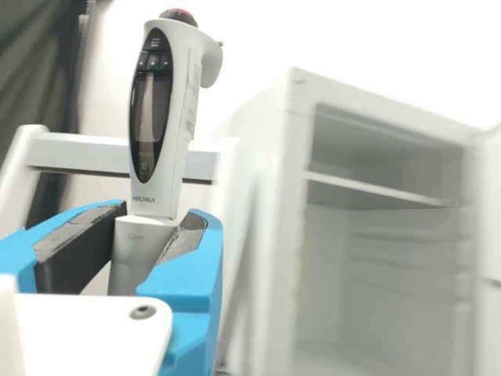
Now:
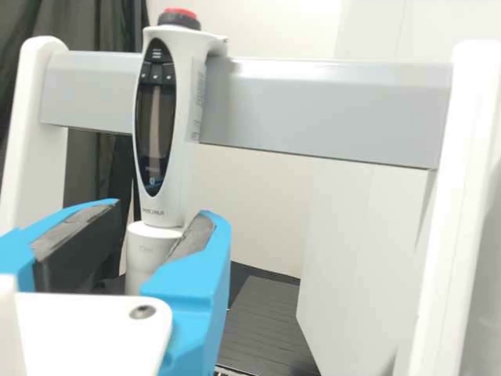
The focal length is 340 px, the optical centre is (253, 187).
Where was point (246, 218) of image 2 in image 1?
hidden
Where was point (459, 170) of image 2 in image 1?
[220, 180]
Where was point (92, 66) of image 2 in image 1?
[62, 140]
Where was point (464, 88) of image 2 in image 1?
[222, 152]
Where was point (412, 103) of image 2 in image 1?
[206, 158]
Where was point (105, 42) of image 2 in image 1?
hidden
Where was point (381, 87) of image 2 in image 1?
[195, 152]
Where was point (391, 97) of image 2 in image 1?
[199, 155]
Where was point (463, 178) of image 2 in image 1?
[221, 183]
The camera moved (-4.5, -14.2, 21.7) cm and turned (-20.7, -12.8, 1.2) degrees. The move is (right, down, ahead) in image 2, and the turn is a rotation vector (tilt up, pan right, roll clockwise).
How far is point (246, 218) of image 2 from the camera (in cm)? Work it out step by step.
Match in image 1: hidden, so can't triangulate
Depth by eye ≈ 104.6 cm
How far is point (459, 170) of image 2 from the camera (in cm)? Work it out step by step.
Match in image 1: (220, 180)
Lens distortion: small
Without the rotation = (220, 180) rotated by (20.7, 12.8, -1.2) degrees = (296, 50)
Shift in x = 296 - 459 = -163 px
Pixels from centre = 296 - 253 = 43 px
Depth = (focal length · move right - pixels from centre · move ahead) / shift = (340 · (-4.5) - 43 · 21.7) / (-163) = (-1530 - 933.1) / (-163) = -2463.1 / (-163) = 15.1 cm
